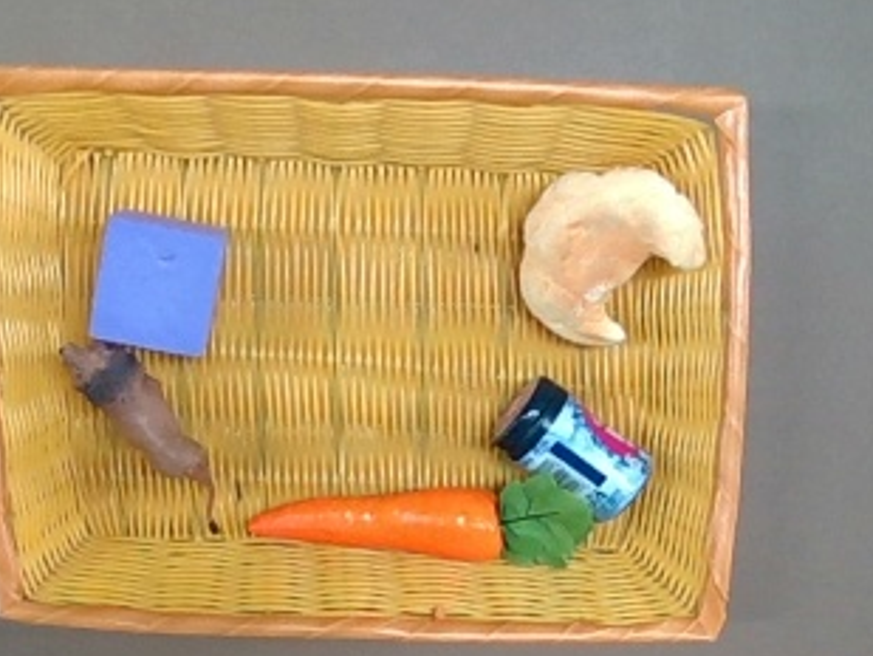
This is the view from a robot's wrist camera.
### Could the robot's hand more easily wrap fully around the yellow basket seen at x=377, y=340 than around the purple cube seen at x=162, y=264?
No.

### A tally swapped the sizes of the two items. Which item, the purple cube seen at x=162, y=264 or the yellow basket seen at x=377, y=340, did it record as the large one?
The purple cube.

